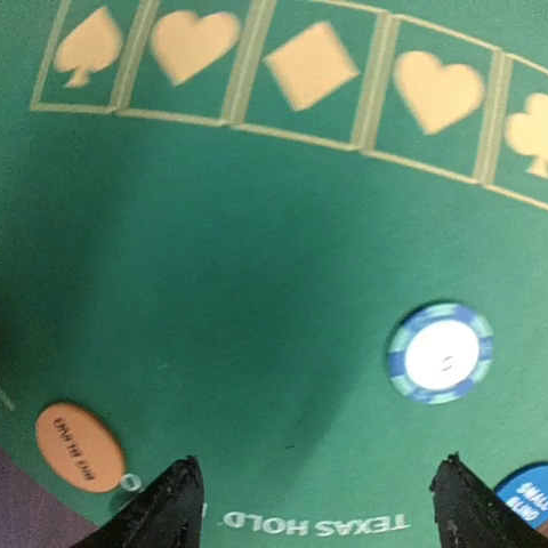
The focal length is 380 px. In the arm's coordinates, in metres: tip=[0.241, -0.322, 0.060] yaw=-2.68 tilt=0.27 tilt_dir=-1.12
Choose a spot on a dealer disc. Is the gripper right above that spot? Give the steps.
Dealer disc: at (442, 347)
Where the gripper would land: (319, 402)
Error right in the image ≈ 0.046 m
Error up in the image ≈ 0.022 m
Image right, in the arm's axes = (cos(yaw), sin(yaw)) = (cos(-2.68), sin(-2.68)) = (-0.895, -0.445)
Image up, in the arm's axes = (-sin(yaw), cos(yaw)) = (0.445, -0.895)
Move = error right × image right + error up × image up = 0.046 × (-0.895, -0.445) + 0.022 × (0.445, -0.895) = (-0.031, -0.040) m
New position = tip + move = (0.241, -0.322) + (-0.031, -0.040) = (0.210, -0.362) m
Distance to move = √((-0.031)² + (-0.040)²) = 0.051 m
Lined up (within 0.02 m)? 0.051 ≥ 0.02, so no
